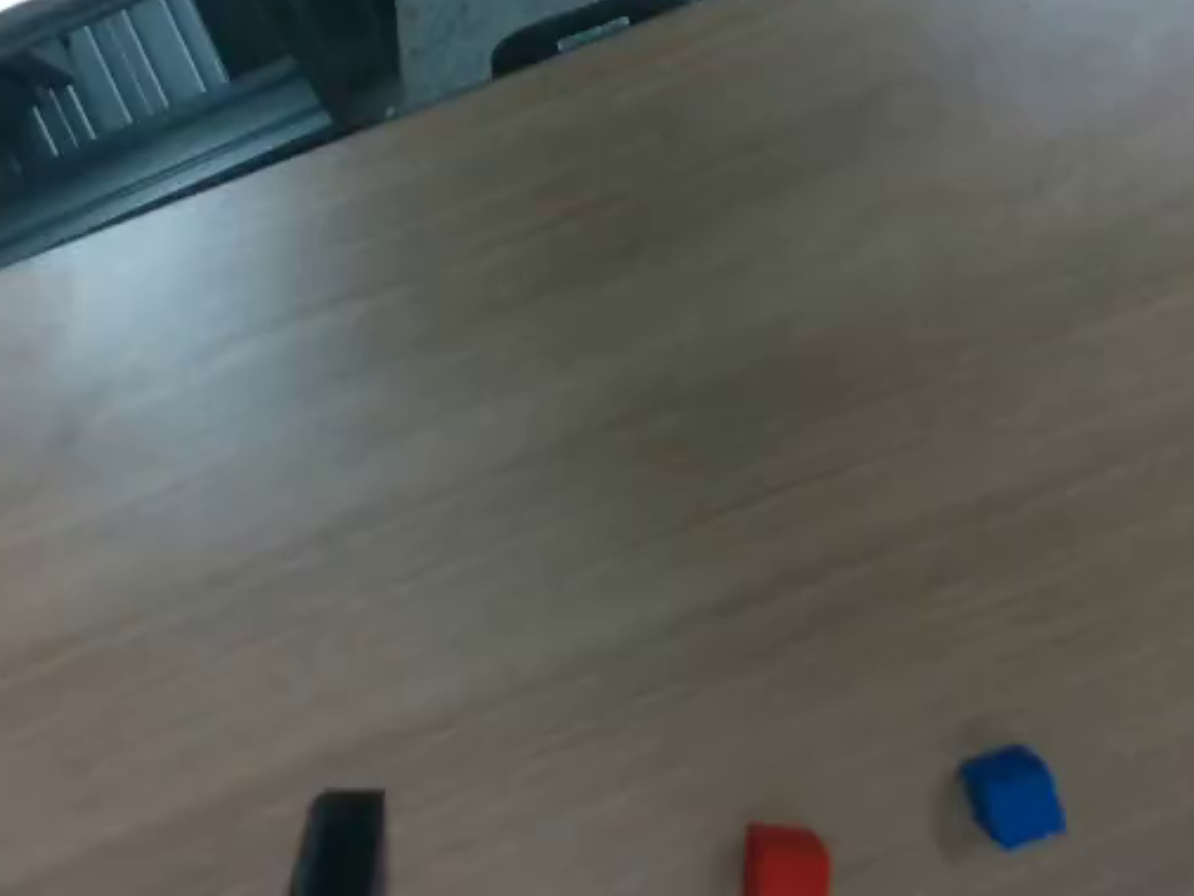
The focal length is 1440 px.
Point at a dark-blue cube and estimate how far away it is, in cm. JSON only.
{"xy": [1010, 788], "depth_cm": 52.9}
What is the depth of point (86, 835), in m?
0.537
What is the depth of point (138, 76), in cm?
108.2
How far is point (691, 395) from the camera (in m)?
0.542
